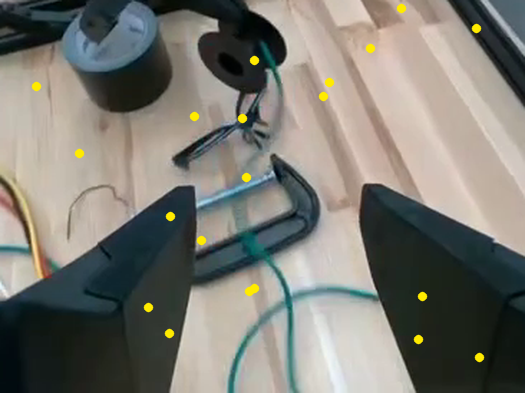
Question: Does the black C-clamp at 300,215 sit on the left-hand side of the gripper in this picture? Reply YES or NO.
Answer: NO

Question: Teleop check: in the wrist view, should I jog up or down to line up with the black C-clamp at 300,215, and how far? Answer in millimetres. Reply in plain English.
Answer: Nudge it 167 millimetres down.

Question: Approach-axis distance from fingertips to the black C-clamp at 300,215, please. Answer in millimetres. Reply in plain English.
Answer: 276 millimetres from the fingertips.

